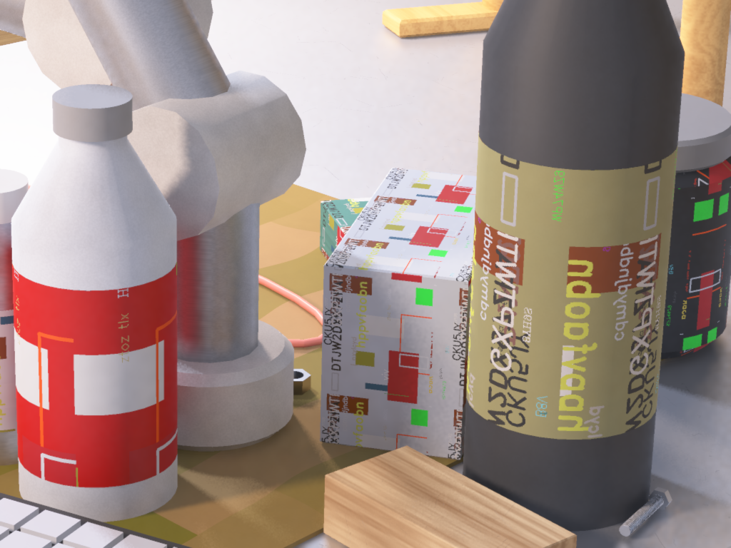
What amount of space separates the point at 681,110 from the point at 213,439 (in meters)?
0.273

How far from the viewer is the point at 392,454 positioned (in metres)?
0.937

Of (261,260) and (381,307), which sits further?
(261,260)

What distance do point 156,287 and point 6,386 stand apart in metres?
0.093

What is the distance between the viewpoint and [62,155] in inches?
35.22

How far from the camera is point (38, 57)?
101.5 centimetres

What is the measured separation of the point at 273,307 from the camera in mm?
1132

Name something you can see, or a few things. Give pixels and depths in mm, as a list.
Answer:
- bottle [96, 319]: 897 mm
- bolt [647, 510]: 942 mm

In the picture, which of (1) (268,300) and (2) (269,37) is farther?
(2) (269,37)

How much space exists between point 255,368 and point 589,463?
148 mm

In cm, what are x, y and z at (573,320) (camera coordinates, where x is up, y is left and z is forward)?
(-1.7, -7.9, 90.3)

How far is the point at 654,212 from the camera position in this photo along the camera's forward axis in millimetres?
900

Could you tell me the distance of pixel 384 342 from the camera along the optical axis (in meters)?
0.975

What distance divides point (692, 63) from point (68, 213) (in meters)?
0.549

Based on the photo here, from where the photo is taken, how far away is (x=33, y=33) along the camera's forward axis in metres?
1.013

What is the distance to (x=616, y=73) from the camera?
2.848 ft

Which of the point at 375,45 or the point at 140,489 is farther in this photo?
the point at 375,45

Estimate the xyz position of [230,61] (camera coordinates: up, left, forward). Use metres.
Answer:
(0.134, 0.085, 1.505)
